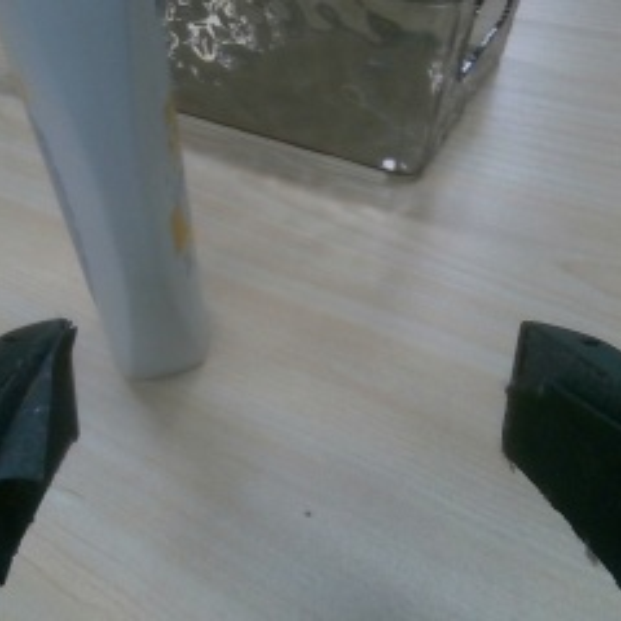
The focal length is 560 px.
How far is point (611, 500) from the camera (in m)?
0.073
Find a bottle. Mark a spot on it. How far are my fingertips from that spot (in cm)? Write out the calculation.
Where the fingertips would meet: pixel (281, 343), depth ≈ 11.2 cm
Bottle: pixel (84, 45), depth ≈ 10.5 cm
Ahead = object depth - fingertip depth = 10.5 - 11.2 = -0.7 cm
Right of the fingertips ≈ -3.8 cm
Down from the fingertips ≈ -5.6 cm
Distance = √(ahead² + right² + down²) = √((-0.7)² + (-3.8)² + (-5.6)²) = 6.8 cm
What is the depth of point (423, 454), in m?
0.165
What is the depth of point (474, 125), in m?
0.279
